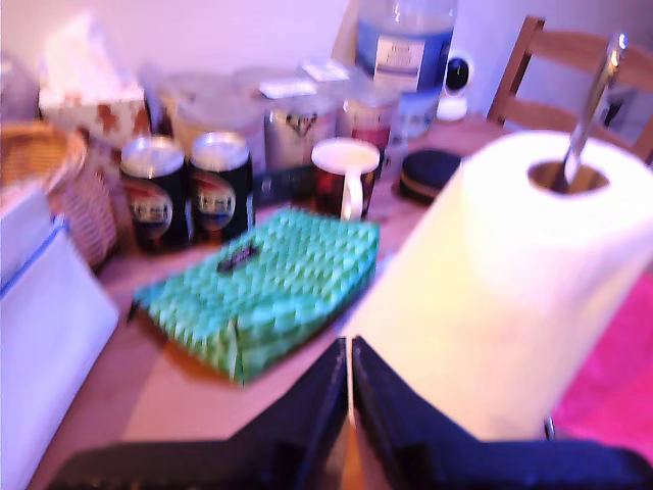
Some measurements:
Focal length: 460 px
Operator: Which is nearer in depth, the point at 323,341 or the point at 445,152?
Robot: The point at 323,341 and the point at 445,152 differ in depth, and the closer of them is the point at 323,341.
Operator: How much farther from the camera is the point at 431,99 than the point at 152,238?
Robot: Taking the point at 152,238 as the reference, the point at 431,99 is farther away by 278 millimeters.
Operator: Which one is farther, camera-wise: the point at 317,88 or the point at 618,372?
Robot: Between the point at 317,88 and the point at 618,372, the more distant from the lens is the point at 317,88.
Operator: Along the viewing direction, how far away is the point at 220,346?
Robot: The depth of the point at 220,346 is 349 millimeters.
